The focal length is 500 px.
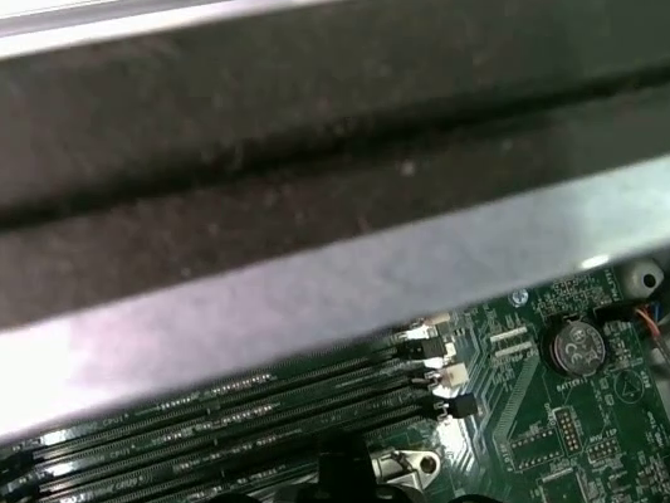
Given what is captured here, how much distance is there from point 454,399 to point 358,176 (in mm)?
147

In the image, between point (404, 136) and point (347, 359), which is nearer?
point (404, 136)

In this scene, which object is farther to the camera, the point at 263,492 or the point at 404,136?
the point at 263,492

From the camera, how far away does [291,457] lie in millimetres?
163

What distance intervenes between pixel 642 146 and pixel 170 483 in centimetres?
16.5

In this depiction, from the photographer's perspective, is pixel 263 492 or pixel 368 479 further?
pixel 263 492

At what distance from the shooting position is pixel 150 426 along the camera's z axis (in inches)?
6.18

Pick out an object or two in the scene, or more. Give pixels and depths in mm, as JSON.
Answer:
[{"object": "case wall", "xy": [285, 245], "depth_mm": 26}]

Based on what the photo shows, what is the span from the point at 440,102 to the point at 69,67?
0.02 m

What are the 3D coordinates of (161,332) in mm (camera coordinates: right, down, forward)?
(-9, 4, 24)

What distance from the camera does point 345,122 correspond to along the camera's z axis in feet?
0.09

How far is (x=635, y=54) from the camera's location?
0.101ft

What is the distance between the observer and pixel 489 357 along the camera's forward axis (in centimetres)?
18.3

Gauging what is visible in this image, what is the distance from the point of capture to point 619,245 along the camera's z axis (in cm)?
3.0

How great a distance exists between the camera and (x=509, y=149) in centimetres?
3.0

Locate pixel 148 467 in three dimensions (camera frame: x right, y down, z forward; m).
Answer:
(-0.060, 0.069, 0.155)

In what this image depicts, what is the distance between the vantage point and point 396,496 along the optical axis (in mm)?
111
